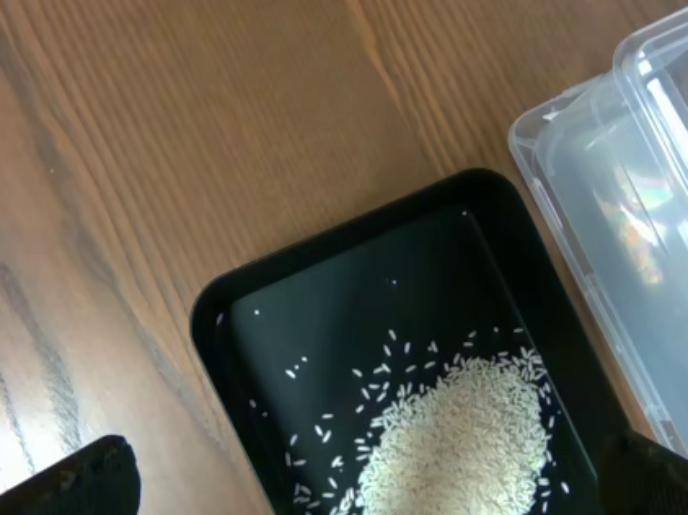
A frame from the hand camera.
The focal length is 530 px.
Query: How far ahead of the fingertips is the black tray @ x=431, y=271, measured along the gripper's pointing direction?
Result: roughly 8.2 in
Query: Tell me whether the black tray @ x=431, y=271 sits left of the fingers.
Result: no
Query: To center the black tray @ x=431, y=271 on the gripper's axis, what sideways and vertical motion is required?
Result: 1.6 in to the right and 2.5 in down
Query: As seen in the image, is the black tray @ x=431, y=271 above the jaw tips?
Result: yes
